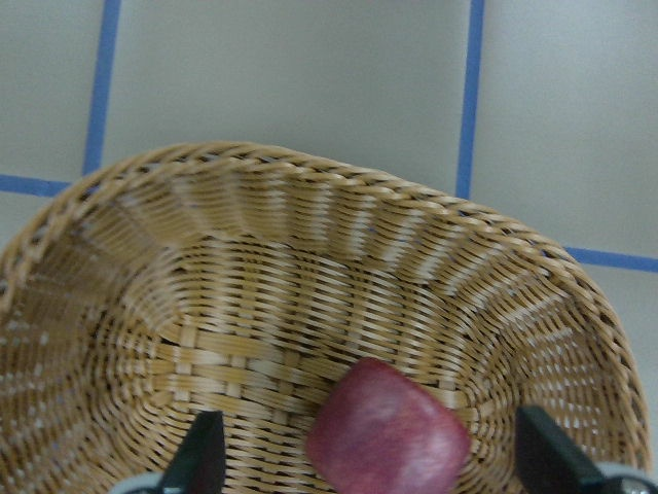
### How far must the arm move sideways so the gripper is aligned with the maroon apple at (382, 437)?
15 millimetres to the right

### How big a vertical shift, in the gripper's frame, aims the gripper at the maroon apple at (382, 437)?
50 millimetres down

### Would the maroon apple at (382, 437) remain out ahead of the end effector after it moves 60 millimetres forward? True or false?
true

